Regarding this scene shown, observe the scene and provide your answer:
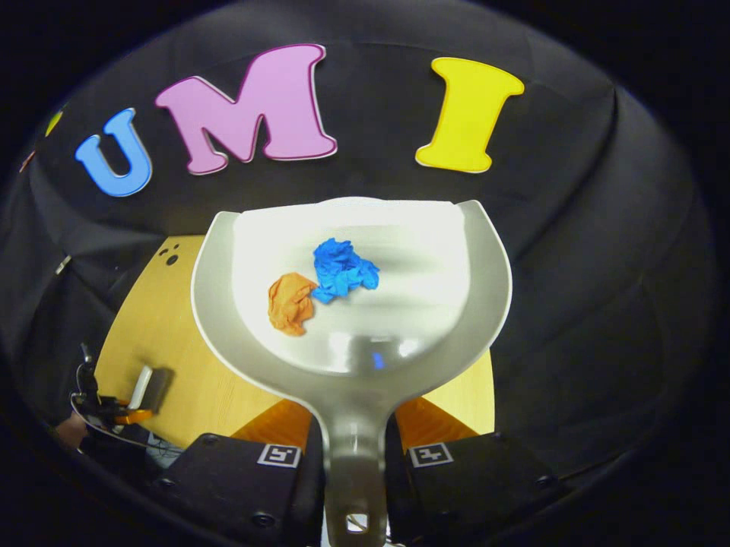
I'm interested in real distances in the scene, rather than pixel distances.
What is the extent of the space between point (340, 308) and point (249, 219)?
0.11 m

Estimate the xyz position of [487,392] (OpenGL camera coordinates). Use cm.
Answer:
(16.4, -17.5, -25.5)

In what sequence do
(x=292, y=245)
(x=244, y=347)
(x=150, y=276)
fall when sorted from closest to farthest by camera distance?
1. (x=244, y=347)
2. (x=292, y=245)
3. (x=150, y=276)

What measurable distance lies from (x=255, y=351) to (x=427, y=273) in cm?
12.8

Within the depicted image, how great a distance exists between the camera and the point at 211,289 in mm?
137

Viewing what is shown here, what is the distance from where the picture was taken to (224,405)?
0.777 ft

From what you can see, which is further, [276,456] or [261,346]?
[261,346]

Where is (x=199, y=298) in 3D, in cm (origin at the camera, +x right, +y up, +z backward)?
(-10.1, -1.7, -12.3)

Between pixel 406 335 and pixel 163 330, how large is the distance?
1.367 ft

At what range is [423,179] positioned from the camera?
26.3cm

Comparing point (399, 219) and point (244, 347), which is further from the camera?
point (399, 219)

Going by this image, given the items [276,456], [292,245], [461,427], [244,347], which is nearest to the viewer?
[276,456]

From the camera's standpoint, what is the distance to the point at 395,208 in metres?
0.18

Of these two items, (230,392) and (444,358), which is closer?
(444,358)

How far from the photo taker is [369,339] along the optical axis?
0.488 feet

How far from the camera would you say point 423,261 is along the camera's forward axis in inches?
6.64

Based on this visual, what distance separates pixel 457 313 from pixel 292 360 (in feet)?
0.36

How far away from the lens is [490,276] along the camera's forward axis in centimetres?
13.9

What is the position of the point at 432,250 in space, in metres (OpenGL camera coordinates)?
(0.049, 0.019, -0.170)

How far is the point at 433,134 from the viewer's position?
195mm

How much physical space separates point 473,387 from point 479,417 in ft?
0.16

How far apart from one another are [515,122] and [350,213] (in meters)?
0.19

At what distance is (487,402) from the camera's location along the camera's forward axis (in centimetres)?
24.5
